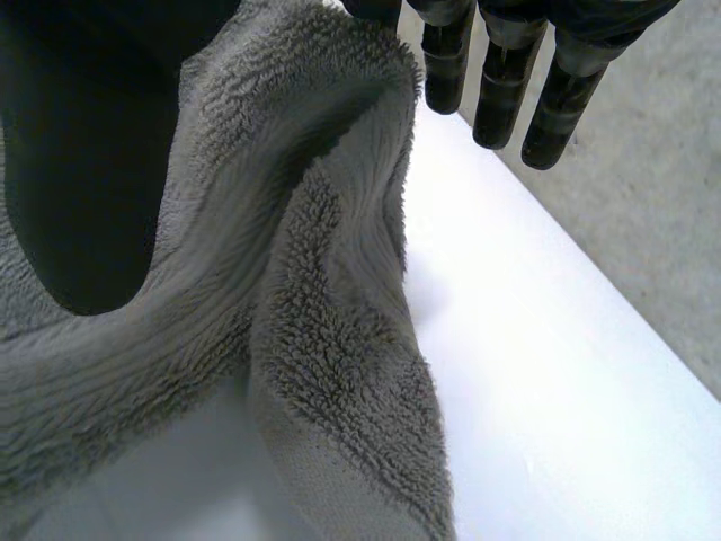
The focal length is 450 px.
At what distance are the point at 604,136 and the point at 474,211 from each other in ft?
0.678

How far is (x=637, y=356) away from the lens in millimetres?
426

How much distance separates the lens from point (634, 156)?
49.0cm

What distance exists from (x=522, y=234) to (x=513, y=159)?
0.152 metres

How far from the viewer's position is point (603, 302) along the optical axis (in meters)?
0.466

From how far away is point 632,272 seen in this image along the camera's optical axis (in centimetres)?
52.1

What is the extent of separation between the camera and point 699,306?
49.0 centimetres

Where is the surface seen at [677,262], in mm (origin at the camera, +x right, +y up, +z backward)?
(359, 5, -492)

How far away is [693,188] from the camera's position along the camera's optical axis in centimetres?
46.6

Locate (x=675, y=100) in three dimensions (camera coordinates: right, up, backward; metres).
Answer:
(0.332, 0.173, -0.457)

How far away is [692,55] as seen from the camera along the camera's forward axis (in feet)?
1.444

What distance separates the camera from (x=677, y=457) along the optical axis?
13.84 inches

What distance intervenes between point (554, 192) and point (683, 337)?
0.221m

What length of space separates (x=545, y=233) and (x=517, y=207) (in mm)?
45

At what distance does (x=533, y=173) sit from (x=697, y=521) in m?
0.386

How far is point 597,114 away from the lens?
19.71 inches

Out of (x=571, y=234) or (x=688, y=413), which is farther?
(x=571, y=234)

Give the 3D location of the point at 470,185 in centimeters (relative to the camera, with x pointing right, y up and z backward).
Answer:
(11.7, 8.4, -45.8)

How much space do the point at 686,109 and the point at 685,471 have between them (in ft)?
1.152
